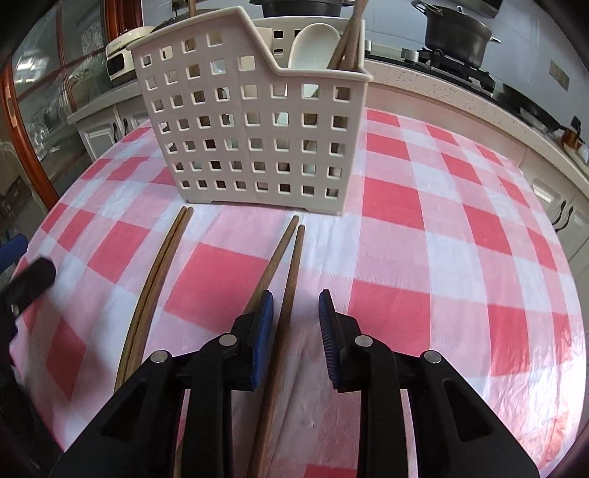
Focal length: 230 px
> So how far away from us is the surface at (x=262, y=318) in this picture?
approx. 93 millimeters
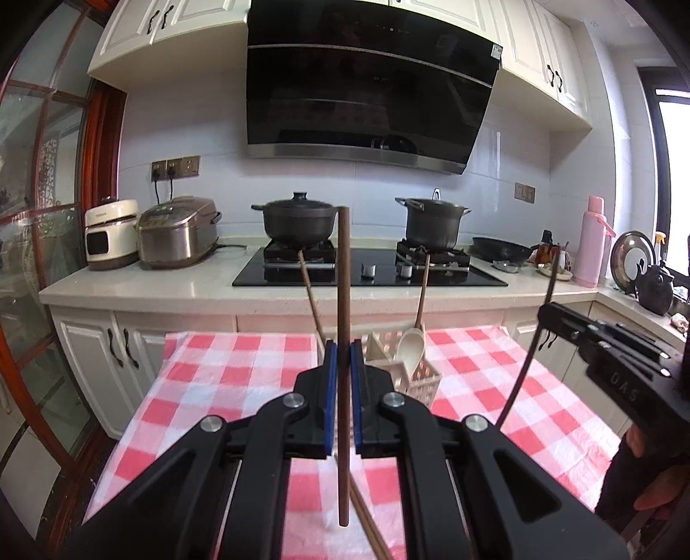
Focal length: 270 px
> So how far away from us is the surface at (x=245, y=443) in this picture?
approx. 62 millimeters
